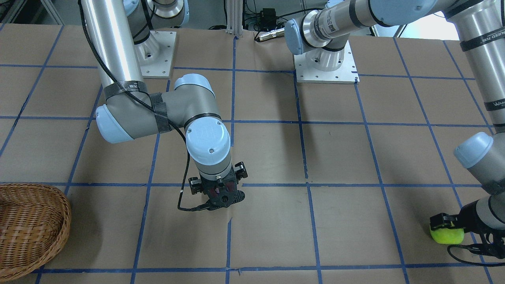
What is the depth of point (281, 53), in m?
1.15
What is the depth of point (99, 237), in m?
0.76
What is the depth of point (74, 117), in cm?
94.5
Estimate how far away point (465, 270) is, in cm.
76.3
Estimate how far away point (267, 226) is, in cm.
79.6
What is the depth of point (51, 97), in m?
0.99
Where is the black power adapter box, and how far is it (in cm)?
(266, 19), 223.9 cm
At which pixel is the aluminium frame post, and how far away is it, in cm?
(234, 22), 114.5 cm
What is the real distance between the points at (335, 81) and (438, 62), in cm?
47.8
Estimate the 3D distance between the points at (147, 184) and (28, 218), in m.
0.32
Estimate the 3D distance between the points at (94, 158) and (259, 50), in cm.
74.0
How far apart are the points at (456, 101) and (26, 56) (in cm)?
168.8
